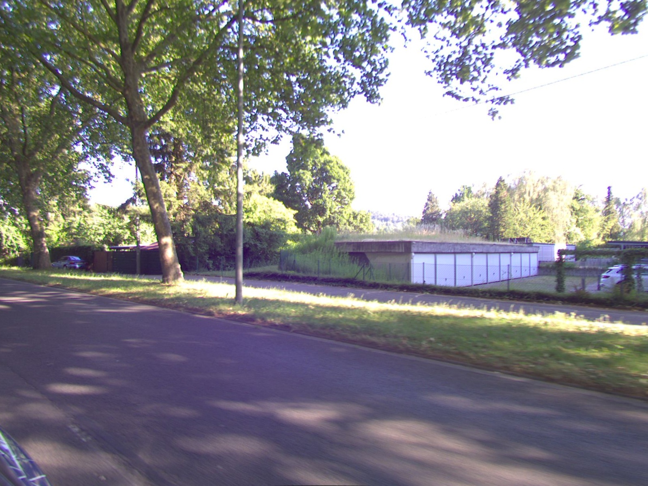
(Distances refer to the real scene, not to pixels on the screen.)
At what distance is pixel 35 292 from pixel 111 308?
642 cm

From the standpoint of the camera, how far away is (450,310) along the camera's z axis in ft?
31.3

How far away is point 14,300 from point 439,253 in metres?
19.4

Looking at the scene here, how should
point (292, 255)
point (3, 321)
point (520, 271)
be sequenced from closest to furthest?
point (3, 321)
point (292, 255)
point (520, 271)

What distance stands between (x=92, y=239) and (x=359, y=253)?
3032 cm

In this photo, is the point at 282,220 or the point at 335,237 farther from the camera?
the point at 282,220

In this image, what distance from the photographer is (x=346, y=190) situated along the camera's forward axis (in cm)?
4526

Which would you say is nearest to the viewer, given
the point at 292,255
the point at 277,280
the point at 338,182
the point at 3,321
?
the point at 3,321

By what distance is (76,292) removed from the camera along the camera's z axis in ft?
45.6

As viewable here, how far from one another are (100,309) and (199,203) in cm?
1963

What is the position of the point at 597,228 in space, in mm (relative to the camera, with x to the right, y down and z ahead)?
(52187, -2750, 76898)

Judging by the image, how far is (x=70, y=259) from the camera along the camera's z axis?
3436 cm

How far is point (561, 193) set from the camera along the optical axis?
68870 millimetres

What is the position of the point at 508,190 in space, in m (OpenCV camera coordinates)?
(33.51, -9.28, 73.53)

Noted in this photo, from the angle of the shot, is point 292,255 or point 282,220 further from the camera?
point 282,220

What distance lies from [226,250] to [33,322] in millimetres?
18721

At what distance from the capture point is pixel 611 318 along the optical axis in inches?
366

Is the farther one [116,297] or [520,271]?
[520,271]

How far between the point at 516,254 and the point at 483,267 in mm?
7722

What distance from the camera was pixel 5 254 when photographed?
164 feet

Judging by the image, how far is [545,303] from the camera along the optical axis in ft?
40.0

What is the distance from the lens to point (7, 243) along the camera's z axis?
46.8 m

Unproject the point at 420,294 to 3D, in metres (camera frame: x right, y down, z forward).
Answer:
(3.55, 1.83, 14.79)
